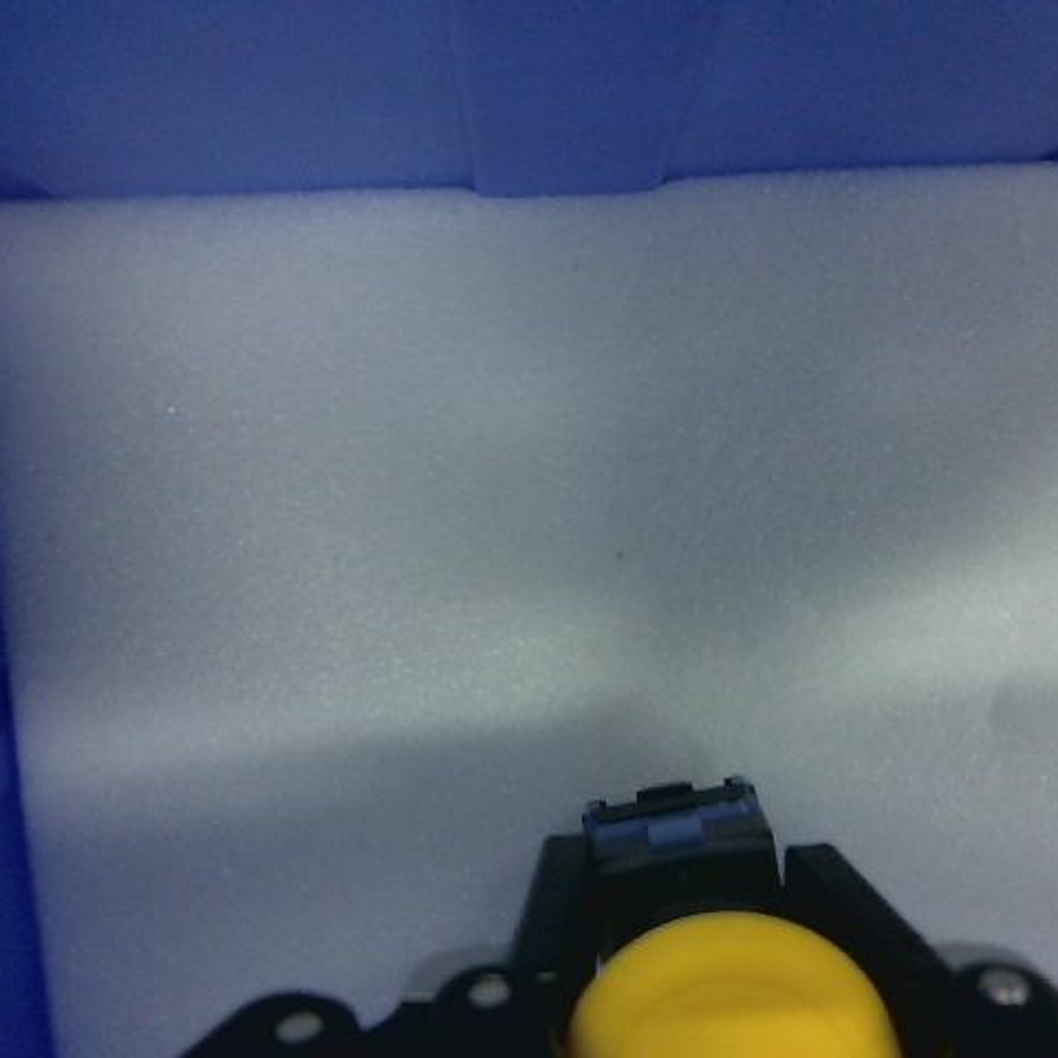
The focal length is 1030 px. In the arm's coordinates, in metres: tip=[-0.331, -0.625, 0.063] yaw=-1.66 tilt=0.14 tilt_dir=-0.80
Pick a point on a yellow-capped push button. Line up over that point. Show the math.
Yellow-capped push button: at (728, 1003)
Spot straight below the gripper: (662, 831)
Error right in the picture ≈ -0.005 m (as if seen from straight overhead; perspective puts the point's pixel right of the landing spot)
Error up in the picture ≈ 0.008 m (as if seen from straight overhead; perspective puts the point's pixel below the landing spot)
Picture right, in the arm's axes = (cos(yaw), sin(yaw)) = (cos(-1.66), sin(-1.66)) = (-0.089, -0.996)
Picture up, in the arm's axes = (-sin(yaw), cos(yaw)) = (0.996, -0.089)
Move = error right · picture right + error up · picture up = -0.005 · (-0.089, -0.996) + 0.008 · (0.996, -0.089) = (0.008, 0.004) m
Target = tip + move = (-0.331, -0.625) + (0.008, 0.004) = (-0.323, -0.621) m
Length of the move = √(0.008² + 0.004²) = 0.009 m
Lined up already (within 0.02 m)? 0.009 < 0.02, so yes
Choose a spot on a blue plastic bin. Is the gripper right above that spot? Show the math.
Blue plastic bin: at (567, 87)
Spot straight below the gripper: (662, 831)
Error right in the picture ≈ -0.017 m
Error up in the picture ≈ 0.120 m
Picture right, in the arm's axes = (cos(yaw), sin(yaw)) = (cos(-1.66), sin(-1.66)) = (-0.089, -0.996)
Picture up, in the arm's axes = (-sin(yaw), cos(yaw)) = (0.996, -0.089)
Move = error right · picture right + error up · picture up = -0.017 · (-0.089, -0.996) + 0.120 · (0.996, -0.089) = (0.121, 0.006) m
Target = tip + move = (-0.331, -0.625) + (0.121, 0.006) = (-0.210, -0.619) m
Length of the move = √(0.121² + 0.006²) = 0.121 m
Lined up (within 0.02 m)? 0.121 ≥ 0.02, so no
